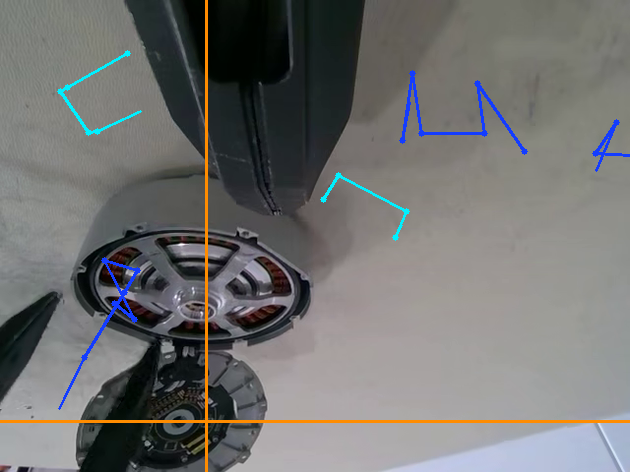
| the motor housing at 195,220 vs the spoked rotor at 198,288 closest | The motor housing |
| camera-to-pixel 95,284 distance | 15.7 centimetres |
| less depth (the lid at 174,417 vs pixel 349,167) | Pixel 349,167 |
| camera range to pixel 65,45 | 11.0 centimetres |
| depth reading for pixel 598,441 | 49.5 centimetres |
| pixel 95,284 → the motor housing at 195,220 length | 6.0 centimetres |
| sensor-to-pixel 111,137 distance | 13.7 centimetres |
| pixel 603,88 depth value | 13.6 centimetres |
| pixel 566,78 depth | 13.1 centimetres |
